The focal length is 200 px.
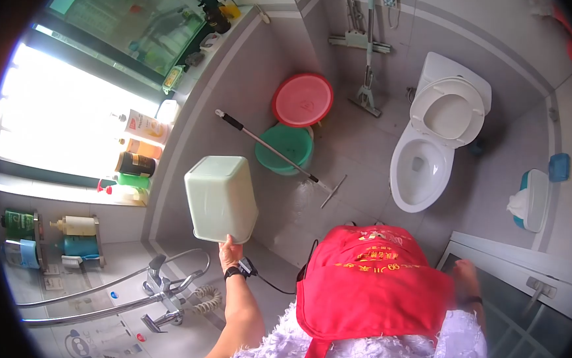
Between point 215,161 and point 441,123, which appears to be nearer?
point 215,161

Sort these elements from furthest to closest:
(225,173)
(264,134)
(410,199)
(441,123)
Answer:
(264,134) > (410,199) > (441,123) > (225,173)

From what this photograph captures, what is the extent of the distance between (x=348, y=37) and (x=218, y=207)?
104.8 cm

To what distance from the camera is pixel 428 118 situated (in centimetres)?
74.9

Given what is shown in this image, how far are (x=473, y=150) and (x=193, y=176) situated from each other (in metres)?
1.626

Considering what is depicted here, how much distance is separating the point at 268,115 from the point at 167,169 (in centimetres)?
68.4

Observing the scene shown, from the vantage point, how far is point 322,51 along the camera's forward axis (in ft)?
3.746

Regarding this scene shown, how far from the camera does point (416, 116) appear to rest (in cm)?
80.3

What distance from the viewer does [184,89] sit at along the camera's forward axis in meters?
0.731

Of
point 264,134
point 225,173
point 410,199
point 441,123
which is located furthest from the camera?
point 264,134

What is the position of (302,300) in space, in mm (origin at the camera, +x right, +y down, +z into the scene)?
(20, 167, 245)

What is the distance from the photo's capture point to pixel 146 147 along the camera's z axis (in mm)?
674

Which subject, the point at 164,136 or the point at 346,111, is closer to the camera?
the point at 164,136

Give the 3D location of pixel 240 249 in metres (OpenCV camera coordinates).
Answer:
(-0.155, 0.231, 0.636)

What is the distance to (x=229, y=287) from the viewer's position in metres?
0.487

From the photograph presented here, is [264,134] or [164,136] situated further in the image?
[264,134]

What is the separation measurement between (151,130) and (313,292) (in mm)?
775

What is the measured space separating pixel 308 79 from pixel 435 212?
1313 mm

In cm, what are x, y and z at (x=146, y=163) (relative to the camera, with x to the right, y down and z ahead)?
(-58.7, -6.7, 70.2)

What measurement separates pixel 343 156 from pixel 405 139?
1.773 feet

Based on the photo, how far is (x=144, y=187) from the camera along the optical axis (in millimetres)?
744

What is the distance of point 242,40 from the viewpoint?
778 mm

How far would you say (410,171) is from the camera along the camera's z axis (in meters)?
1.062
